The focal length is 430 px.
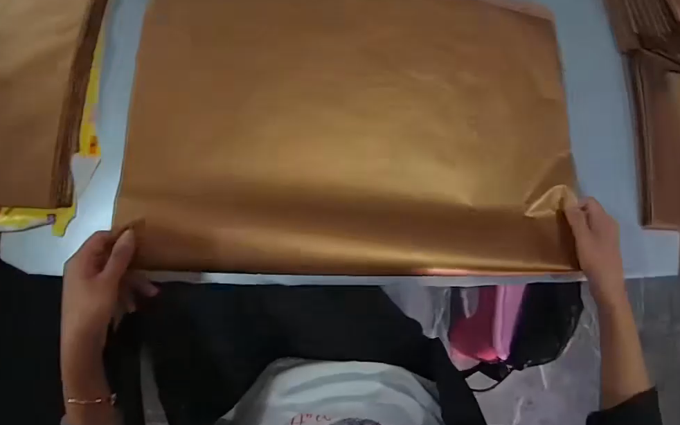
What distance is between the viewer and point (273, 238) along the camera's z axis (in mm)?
389

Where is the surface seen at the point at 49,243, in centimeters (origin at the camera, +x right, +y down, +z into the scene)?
(-29.3, 2.9, 35.6)

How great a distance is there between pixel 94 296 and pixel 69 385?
3.44 inches

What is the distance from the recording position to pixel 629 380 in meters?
0.36

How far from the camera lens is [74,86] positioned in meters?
0.38

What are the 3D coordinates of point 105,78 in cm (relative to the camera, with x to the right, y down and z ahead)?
(-24.8, -14.7, 38.9)

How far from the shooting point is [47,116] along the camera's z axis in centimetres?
36.9

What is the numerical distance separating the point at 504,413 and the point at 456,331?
0.29m

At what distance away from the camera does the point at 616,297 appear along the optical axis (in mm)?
385

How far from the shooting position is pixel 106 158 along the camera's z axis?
1.247 feet

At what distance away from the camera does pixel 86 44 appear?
38.6 centimetres

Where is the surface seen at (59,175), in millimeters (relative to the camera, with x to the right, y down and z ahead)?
(-289, -41, 369)

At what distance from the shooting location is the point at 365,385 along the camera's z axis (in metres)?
0.42

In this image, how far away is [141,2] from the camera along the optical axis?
1.327ft
